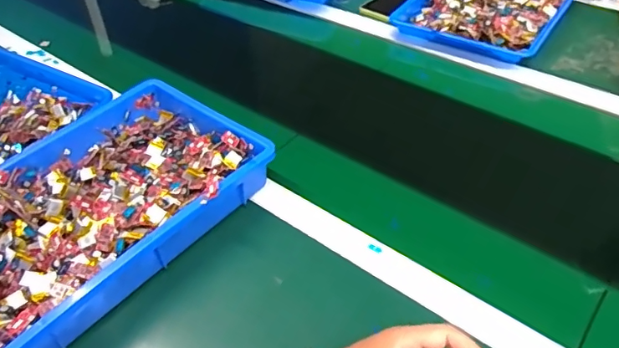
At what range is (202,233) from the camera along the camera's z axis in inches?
21.46

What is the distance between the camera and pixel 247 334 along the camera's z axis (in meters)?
0.470

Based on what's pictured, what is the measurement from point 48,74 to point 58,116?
0.150 m

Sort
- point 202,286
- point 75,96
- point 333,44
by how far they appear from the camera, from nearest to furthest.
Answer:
point 202,286 < point 75,96 < point 333,44

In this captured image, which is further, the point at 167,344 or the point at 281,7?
the point at 281,7

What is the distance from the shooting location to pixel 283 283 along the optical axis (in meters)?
0.509

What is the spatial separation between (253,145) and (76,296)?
0.859 ft

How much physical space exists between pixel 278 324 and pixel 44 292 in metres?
0.233

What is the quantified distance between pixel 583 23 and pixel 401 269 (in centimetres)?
62.4

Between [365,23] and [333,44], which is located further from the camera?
[333,44]

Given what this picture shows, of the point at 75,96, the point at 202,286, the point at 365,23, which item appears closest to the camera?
the point at 202,286

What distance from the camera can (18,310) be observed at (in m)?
0.452

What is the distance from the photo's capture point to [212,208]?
1.730 ft

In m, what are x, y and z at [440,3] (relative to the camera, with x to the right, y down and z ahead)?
(0.232, -0.303, 0.905)

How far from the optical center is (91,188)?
1.878 ft

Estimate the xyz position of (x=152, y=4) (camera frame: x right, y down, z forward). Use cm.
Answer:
(-40.9, -43.8, 126.2)

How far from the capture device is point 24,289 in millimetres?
471

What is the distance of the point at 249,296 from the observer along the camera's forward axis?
0.496 metres

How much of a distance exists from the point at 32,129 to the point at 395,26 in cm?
60.5

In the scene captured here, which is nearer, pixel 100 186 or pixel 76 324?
pixel 76 324

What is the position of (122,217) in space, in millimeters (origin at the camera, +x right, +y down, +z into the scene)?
(-204, 48, 517)

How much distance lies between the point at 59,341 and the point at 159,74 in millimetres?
1450

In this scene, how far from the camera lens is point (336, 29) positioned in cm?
95.4
